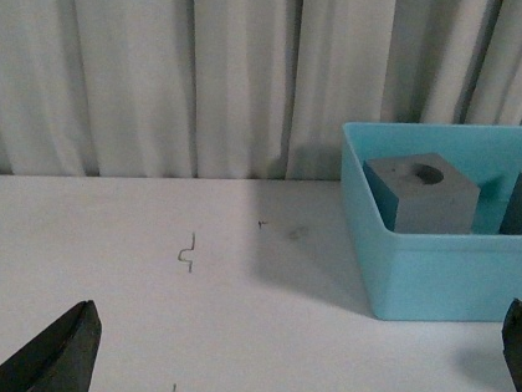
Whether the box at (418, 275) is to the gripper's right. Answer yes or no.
yes
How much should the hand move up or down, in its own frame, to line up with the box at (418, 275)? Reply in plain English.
For the arm to point straight at the box at (418, 275), its up/down shift in the gripper's frame is 196 mm down.
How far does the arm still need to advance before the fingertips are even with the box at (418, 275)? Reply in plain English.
The forward offset of the box at (418, 275) from the gripper's fingertips along the approach axis is 256 mm.
